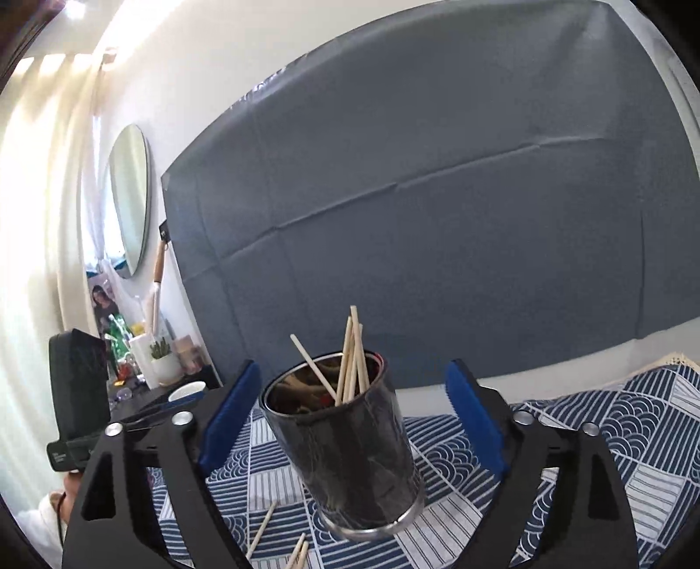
Who's closer to the camera, the spot at pixel (359, 136) or the spot at pixel (196, 192)?
(a) the spot at pixel (359, 136)
(b) the spot at pixel (196, 192)
a
Depth reading at the spot at pixel (307, 370)?
(a) 5.0 inches
(b) 18.3 inches
(c) 2.6 inches
(d) 9.5 inches
d
depth of the spot at pixel (467, 162)
(a) 3.3 inches
(b) 6.3 inches
(c) 11.7 inches
c
